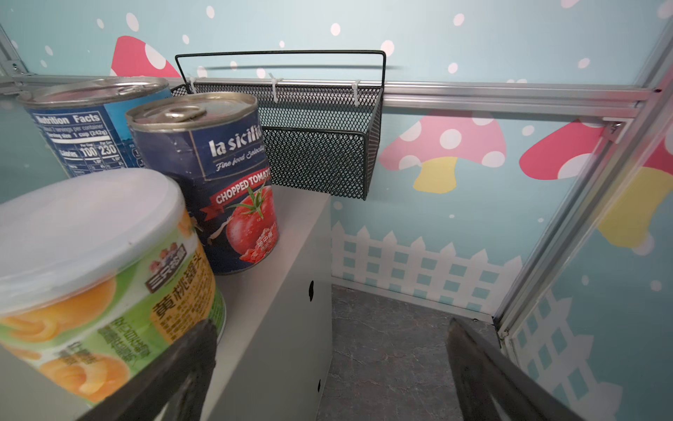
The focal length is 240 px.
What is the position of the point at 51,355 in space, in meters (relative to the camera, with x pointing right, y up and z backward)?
(-0.102, -0.053, -0.086)

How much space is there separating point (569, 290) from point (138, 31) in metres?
0.889

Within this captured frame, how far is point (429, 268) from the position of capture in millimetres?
531

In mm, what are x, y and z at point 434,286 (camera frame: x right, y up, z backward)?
(244, -187, -552)

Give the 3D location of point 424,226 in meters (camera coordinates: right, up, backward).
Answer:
(0.192, -0.048, -0.482)

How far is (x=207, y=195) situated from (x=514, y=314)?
0.612m

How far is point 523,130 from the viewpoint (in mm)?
351

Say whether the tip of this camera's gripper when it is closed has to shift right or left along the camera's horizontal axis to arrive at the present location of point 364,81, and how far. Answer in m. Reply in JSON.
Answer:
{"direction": "right", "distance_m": 0.054}

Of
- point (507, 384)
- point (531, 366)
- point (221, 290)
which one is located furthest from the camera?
point (531, 366)

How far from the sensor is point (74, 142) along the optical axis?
15.2 cm

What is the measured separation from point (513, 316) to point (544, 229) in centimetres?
19.6

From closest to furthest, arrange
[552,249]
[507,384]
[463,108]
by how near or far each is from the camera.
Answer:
1. [507,384]
2. [463,108]
3. [552,249]

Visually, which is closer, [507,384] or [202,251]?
[507,384]

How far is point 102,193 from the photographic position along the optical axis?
0.103 metres

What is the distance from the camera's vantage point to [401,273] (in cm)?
56.2

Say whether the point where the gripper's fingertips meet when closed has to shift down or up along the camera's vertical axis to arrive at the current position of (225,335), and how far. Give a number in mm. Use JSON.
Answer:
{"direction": "down", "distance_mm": 26}

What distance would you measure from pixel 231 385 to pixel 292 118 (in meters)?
0.382

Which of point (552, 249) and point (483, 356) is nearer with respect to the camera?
point (483, 356)

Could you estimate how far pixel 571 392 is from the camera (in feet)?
1.155

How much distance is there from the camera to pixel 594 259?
0.346 m

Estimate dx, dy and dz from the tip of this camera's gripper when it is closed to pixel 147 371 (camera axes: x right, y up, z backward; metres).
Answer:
(-0.051, 0.005, 0.027)

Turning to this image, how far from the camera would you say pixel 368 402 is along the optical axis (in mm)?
400

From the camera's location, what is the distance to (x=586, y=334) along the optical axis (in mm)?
340

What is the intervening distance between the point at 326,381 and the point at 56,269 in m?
0.458

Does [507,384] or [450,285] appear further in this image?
[450,285]

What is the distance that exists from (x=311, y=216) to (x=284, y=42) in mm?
313

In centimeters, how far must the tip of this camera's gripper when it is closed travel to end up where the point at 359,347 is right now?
44.3
